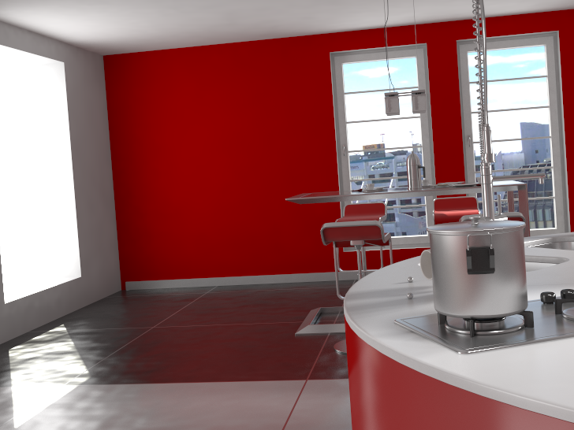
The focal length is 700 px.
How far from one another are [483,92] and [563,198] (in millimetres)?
5073

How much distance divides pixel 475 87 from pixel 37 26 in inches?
167

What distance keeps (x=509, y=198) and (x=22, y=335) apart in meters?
4.11

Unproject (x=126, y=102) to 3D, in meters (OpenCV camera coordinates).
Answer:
(-1.76, -1.23, 7.68)

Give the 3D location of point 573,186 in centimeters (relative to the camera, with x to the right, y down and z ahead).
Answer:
(287, -29, 691)

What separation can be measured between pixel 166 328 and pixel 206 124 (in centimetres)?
264

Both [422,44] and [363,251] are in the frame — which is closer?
[363,251]

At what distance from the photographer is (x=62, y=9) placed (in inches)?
218

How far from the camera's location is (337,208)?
7356 mm

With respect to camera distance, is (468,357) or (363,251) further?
(363,251)

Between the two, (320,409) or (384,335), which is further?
(320,409)

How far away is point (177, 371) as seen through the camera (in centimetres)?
444

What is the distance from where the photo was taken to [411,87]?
7236mm

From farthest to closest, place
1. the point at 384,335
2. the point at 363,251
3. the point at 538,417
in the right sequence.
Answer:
the point at 363,251 → the point at 384,335 → the point at 538,417

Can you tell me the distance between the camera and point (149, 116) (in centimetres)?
764

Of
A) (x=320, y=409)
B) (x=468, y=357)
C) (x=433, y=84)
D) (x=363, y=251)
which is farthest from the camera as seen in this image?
(x=433, y=84)

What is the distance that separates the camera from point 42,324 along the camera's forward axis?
621cm

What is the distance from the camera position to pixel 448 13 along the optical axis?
6.63 meters

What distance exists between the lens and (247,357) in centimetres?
465

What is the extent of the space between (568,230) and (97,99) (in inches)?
201

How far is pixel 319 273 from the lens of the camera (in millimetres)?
7423

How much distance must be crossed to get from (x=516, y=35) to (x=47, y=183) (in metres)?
4.90

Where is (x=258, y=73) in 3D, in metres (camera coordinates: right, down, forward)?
(-0.31, -1.50, 7.39)
